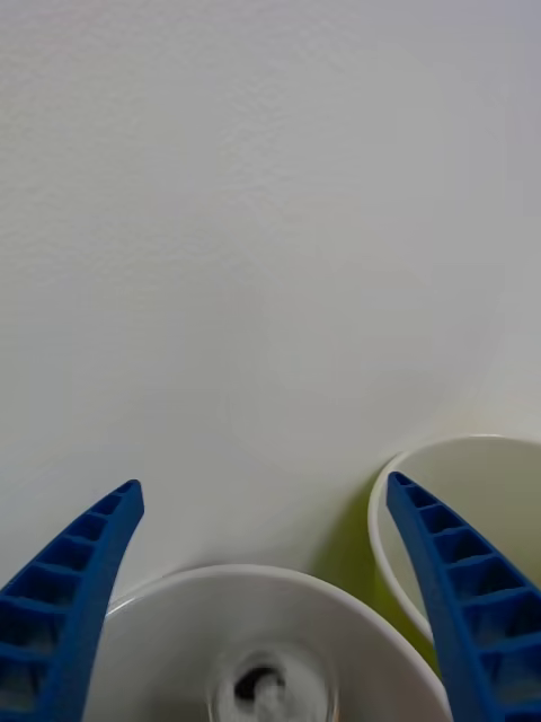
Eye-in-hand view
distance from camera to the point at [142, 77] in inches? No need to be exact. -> 6
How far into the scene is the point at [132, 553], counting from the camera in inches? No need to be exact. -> 9
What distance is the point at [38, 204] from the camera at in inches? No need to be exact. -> 6
